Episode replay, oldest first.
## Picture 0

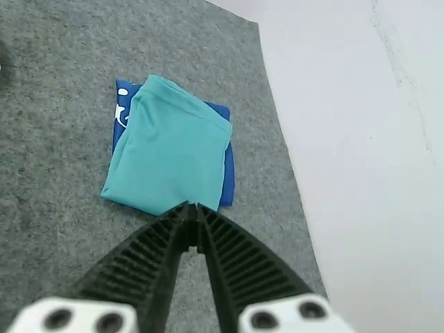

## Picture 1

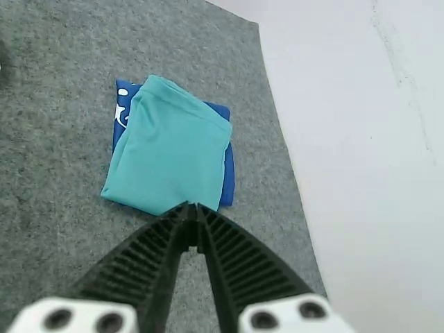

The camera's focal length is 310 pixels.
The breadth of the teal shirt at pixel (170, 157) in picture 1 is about 140 millimetres.
